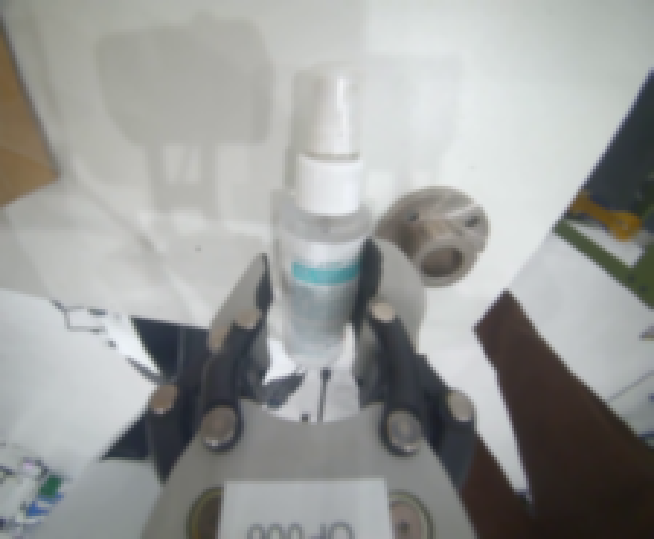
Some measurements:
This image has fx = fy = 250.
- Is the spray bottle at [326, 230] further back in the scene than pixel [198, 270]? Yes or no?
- no
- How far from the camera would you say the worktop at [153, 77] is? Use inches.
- approximately 3.7 inches
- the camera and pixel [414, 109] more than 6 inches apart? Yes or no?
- no
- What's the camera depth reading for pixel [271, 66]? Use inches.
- approximately 3.6 inches
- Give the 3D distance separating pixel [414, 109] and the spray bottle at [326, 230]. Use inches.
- approximately 2.5 inches
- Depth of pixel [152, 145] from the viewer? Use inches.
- approximately 4.3 inches
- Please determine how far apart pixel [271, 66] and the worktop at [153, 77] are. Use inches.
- approximately 1.9 inches
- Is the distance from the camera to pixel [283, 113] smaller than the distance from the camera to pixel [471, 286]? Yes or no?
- yes
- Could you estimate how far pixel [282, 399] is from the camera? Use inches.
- approximately 30.4 inches
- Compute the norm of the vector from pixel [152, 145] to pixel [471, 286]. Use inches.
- approximately 7.4 inches
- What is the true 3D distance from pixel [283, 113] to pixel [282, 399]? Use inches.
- approximately 33.2 inches
